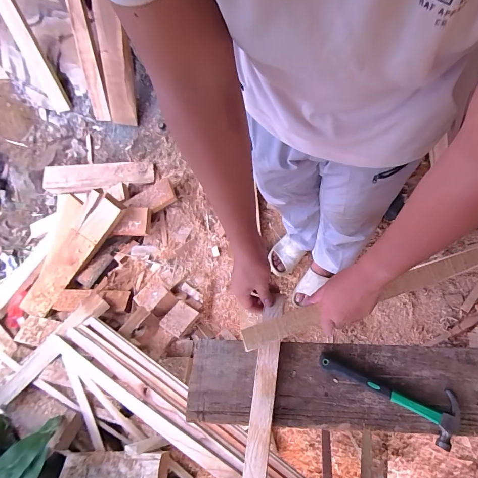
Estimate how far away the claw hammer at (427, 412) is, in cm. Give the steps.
Edges: (321, 353), (451, 441)
Real span across the line of sight ≈ 28.1 cm
Span in pixels = sqrt((451 - 321)^2 + (441 - 353)^2) = 157 px
Focal length ≈ 300 px
Distance = focal length * real span / span in pixels = 300 * 28.1 / 157 = 53.7 cm
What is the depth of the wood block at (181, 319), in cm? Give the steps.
Edges: (190, 306), (168, 333)
Real span across the line of sight ≈ 13.6 cm
Span in pixels = sqrt((190 - 168)^2 + (333 - 306)^2) = 35 px
Distance = focal length * real span / span in pixels = 300 * 13.6 / 35 = 116.6 cm
